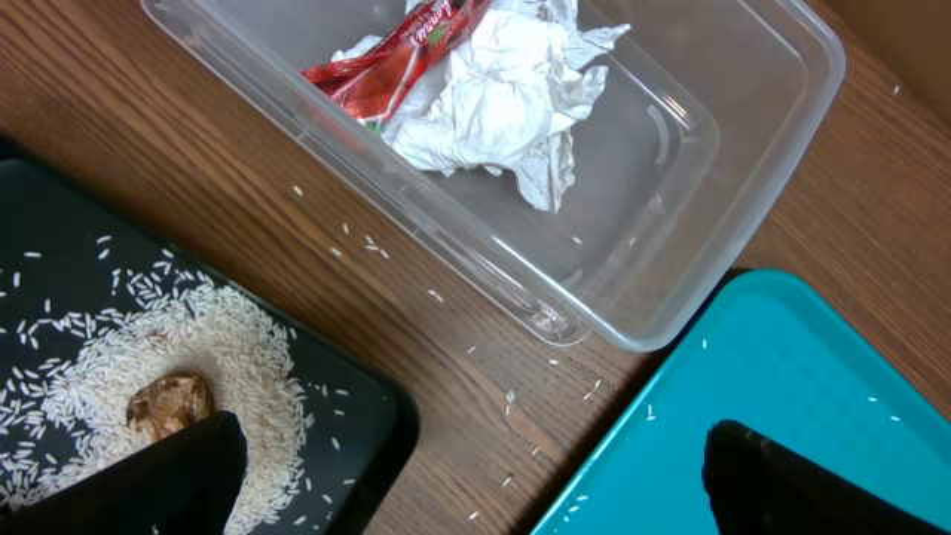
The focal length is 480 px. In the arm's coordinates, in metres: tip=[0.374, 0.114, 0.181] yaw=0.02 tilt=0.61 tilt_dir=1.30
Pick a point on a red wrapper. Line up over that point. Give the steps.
Red wrapper: pixel (367, 82)
Where the gripper would land: (410, 367)
Error right in the image ~ -0.029 m
Error up in the image ~ 0.149 m
Image right, in the arm's axes = (cos(yaw), sin(yaw)) = (cos(0.02), sin(0.02)) = (1.000, 0.020)
Image up, in the arm's axes = (-sin(yaw), cos(yaw)) = (-0.020, 1.000)
Move = error right * image right + error up * image up = -0.029 * (1.000, 0.020) + 0.149 * (-0.020, 1.000) = (-0.032, 0.148) m
Goal = tip + move = (0.374, 0.114) + (-0.032, 0.148) = (0.342, 0.262) m
Length of the move = sqrt((-0.032)**2 + 0.148**2) = 0.151 m
Lined up before moving (within 0.02 m)? 0.151 >= 0.02, so no
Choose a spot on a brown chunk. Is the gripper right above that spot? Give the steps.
Brown chunk: pixel (173, 401)
Where the gripper would land: (410, 367)
Error right in the image ~ -0.117 m
Error up in the image ~ -0.015 m
Image right, in the arm's axes = (cos(yaw), sin(yaw)) = (cos(0.02), sin(0.02)) = (1.000, 0.020)
Image up, in the arm's axes = (-sin(yaw), cos(yaw)) = (-0.020, 1.000)
Move = error right * image right + error up * image up = -0.117 * (1.000, 0.020) + (-0.015) * (-0.020, 1.000) = (-0.117, -0.017) m
Goal = tip + move = (0.374, 0.114) + (-0.117, -0.017) = (0.257, 0.097) m
Length of the move = sqrt((-0.117)**2 + (-0.017)**2) = 0.118 m
Lined up (within 0.02 m)? 0.118 >= 0.02, so no
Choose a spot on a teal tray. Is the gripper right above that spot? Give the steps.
Teal tray: pixel (774, 369)
Where the gripper would land: (410, 367)
Error right in the image ~ 0.237 m
Error up in the image ~ -0.003 m
Image right, in the arm's axes = (cos(yaw), sin(yaw)) = (cos(0.02), sin(0.02)) = (1.000, 0.020)
Image up, in the arm's axes = (-sin(yaw), cos(yaw)) = (-0.020, 1.000)
Move = error right * image right + error up * image up = 0.237 * (1.000, 0.020) + (-0.003) * (-0.020, 1.000) = (0.237, 0.002) m
Goal = tip + move = (0.374, 0.114) + (0.237, 0.002) = (0.611, 0.116) m
Length of the move = sqrt(0.237**2 + 0.002**2) = 0.237 m
Lined up (within 0.02 m)? 0.237 >= 0.02, so no
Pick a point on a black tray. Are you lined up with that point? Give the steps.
Black tray: pixel (54, 222)
Where the gripper would land: (410, 367)
Error right in the image ~ -0.188 m
Error up in the image ~ 0.076 m
Image right, in the arm's axes = (cos(yaw), sin(yaw)) = (cos(0.02), sin(0.02)) = (1.000, 0.020)
Image up, in the arm's axes = (-sin(yaw), cos(yaw)) = (-0.020, 1.000)
Move = error right * image right + error up * image up = -0.188 * (1.000, 0.020) + 0.076 * (-0.020, 1.000) = (-0.190, 0.072) m
Goal = tip + move = (0.374, 0.114) + (-0.190, 0.072) = (0.184, 0.186) m
Length of the move = sqrt((-0.190)**2 + 0.072**2) = 0.203 m
Lined up (within 0.02 m)? 0.203 >= 0.02, so no
